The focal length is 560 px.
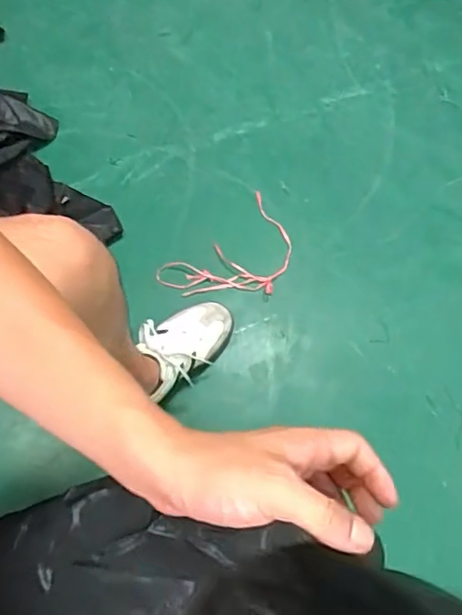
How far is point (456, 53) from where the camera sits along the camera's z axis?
4.231 ft

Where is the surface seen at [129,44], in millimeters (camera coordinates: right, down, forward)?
(-235, -619, 1243)

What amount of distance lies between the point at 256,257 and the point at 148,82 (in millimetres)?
500

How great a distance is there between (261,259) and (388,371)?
29.7 centimetres

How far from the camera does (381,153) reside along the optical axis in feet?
3.785

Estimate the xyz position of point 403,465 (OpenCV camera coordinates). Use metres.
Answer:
(0.280, 0.247, 0.919)

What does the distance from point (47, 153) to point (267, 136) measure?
0.454 meters

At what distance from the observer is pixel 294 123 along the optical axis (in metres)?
1.185

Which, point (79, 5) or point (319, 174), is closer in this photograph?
point (319, 174)

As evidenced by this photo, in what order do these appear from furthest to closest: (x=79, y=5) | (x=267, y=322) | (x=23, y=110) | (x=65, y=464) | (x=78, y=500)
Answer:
(x=79, y=5) → (x=23, y=110) → (x=267, y=322) → (x=65, y=464) → (x=78, y=500)

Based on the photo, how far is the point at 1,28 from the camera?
47.73 inches

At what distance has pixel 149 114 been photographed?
116.9 centimetres

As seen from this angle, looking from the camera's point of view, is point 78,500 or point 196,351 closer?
point 78,500

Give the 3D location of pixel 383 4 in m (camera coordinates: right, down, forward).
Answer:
(0.393, -0.788, 1.362)

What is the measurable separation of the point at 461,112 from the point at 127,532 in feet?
3.671

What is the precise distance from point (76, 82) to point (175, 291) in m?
0.561

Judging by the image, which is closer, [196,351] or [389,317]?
[196,351]

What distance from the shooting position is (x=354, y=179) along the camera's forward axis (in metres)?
1.129

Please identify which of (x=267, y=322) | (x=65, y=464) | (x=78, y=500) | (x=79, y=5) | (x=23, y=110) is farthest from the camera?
(x=79, y=5)

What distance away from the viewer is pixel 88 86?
1.184 metres

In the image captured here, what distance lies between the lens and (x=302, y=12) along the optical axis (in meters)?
1.333

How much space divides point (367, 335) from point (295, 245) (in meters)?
0.218

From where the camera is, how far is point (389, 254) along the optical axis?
1.053m
